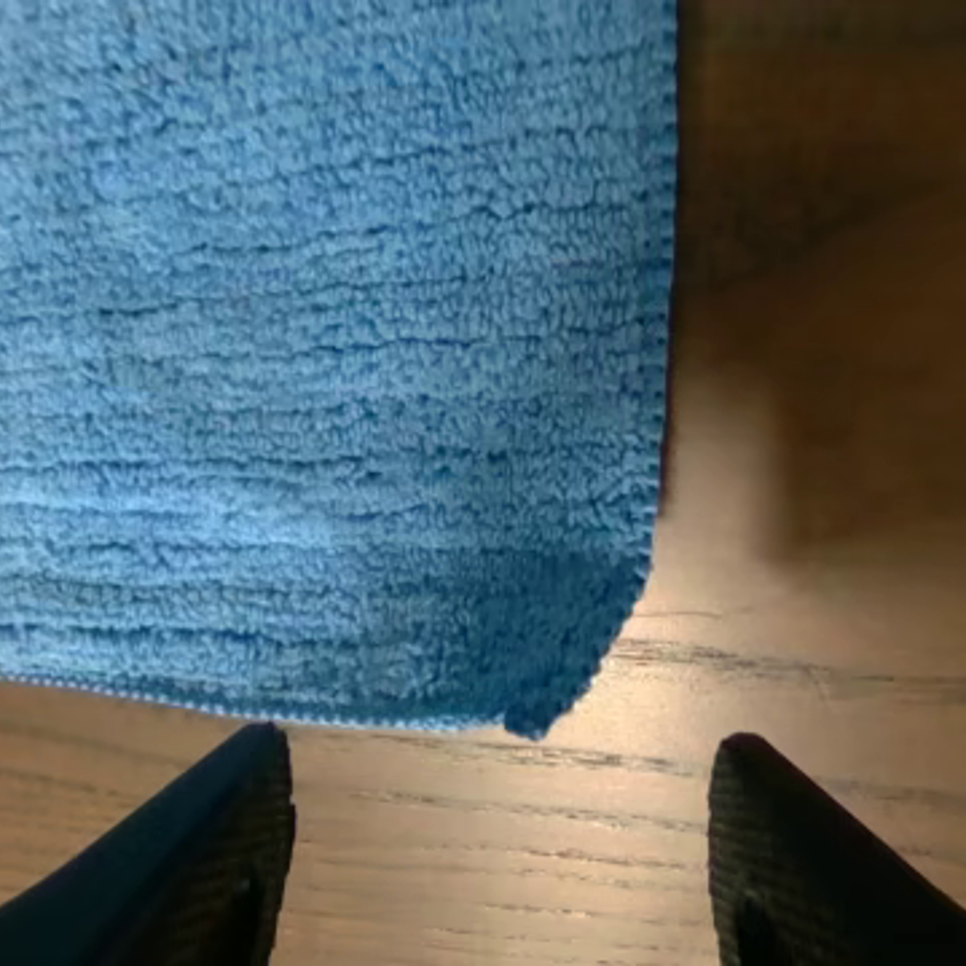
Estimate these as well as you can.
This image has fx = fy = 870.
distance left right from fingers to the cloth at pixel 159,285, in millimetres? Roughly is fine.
left: 46 millimetres
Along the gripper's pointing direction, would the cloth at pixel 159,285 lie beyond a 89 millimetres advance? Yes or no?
no
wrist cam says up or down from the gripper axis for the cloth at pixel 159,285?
up
